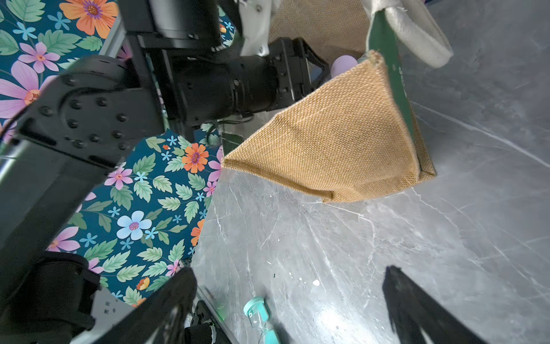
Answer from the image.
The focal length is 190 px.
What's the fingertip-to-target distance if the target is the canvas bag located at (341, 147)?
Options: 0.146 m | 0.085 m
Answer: 0.146 m
